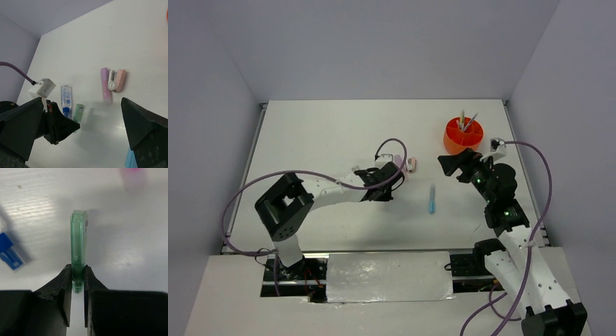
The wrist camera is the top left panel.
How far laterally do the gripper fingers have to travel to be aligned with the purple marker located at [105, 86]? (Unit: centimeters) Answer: right by 5.7 centimeters
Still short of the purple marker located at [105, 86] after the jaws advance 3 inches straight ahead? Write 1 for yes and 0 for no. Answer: 1
